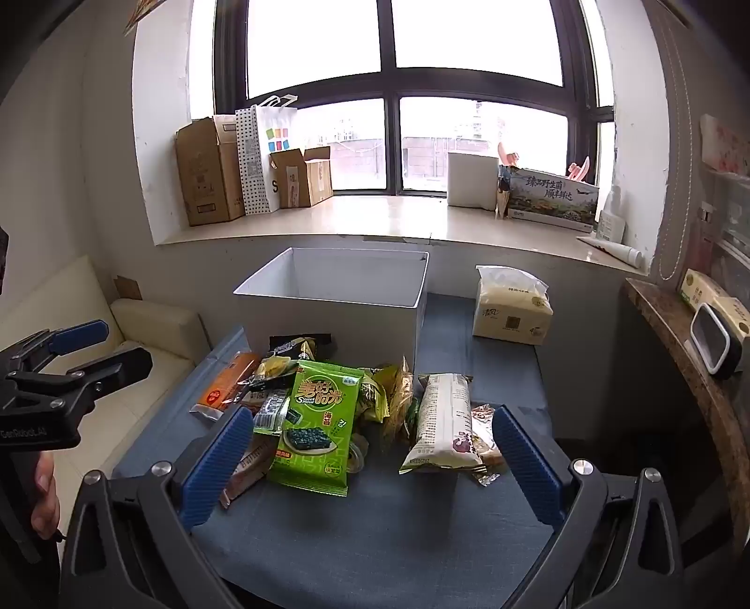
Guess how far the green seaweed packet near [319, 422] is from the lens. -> about 28.5 centimetres
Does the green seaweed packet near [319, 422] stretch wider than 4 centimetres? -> yes
